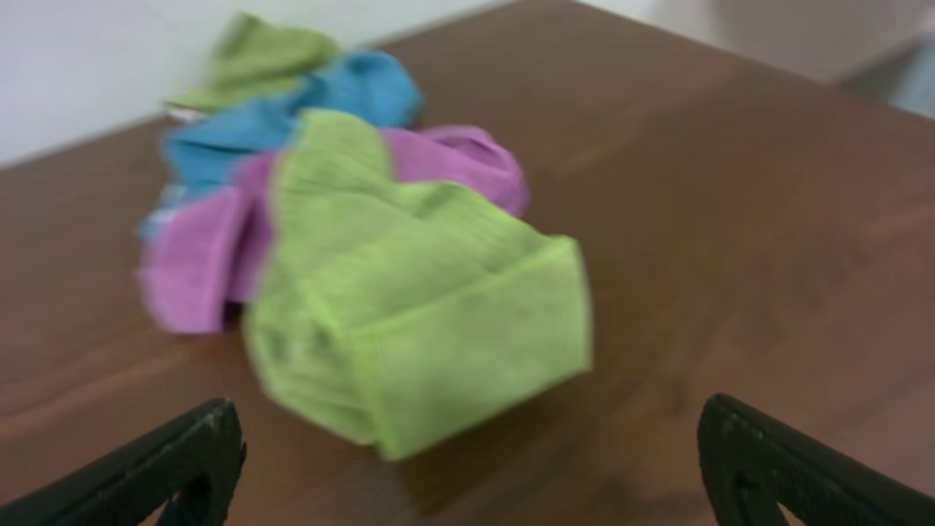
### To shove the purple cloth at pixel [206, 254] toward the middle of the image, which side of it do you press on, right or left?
left

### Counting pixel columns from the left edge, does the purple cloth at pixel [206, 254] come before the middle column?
yes

